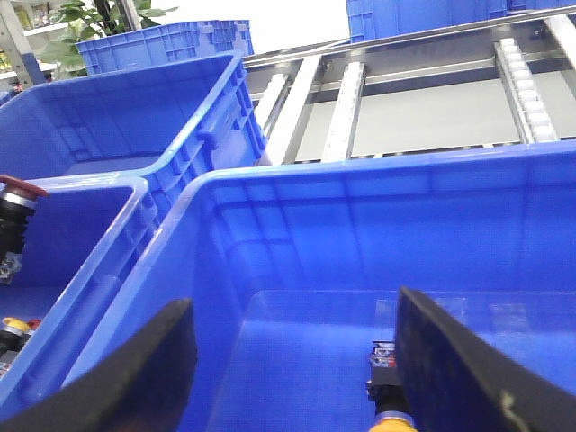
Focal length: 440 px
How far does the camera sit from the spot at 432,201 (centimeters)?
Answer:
The camera is 37.0 centimeters from the spot at 432,201.
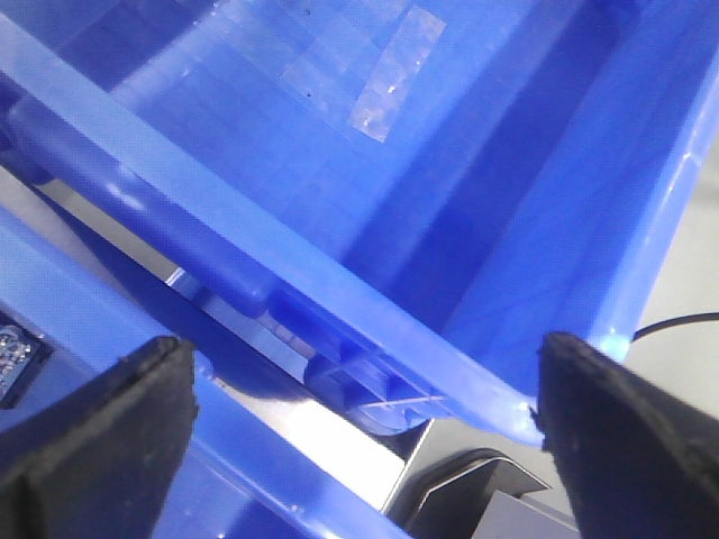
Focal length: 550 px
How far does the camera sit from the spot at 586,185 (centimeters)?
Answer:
The camera is 30.3 centimeters from the spot at 586,185.
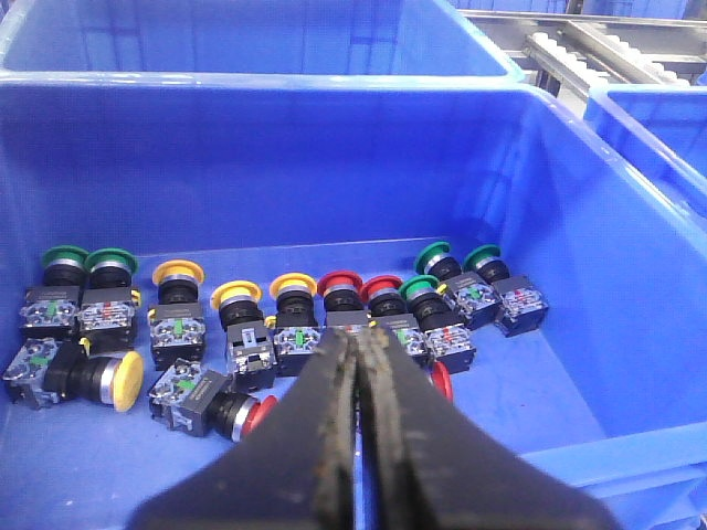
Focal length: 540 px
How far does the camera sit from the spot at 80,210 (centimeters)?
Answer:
The camera is 42.9 centimeters from the spot at 80,210.
